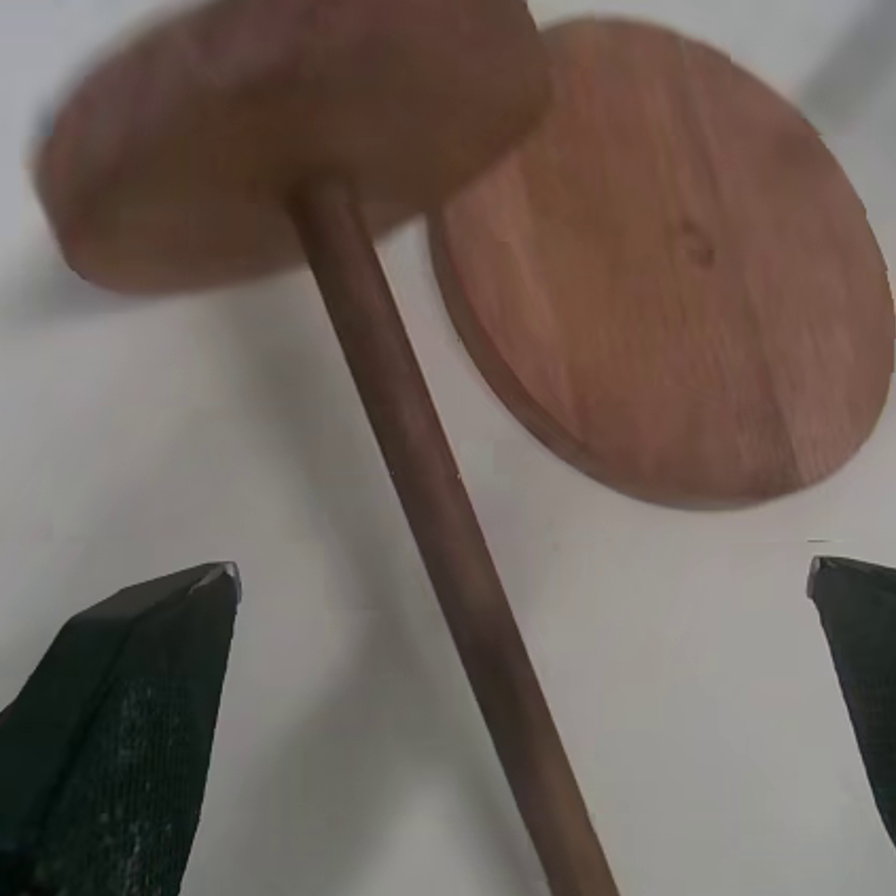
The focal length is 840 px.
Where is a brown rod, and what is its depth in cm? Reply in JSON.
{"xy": [329, 223], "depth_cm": 14.0}
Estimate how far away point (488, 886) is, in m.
0.170
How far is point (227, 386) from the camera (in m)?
0.174
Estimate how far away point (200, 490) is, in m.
0.168
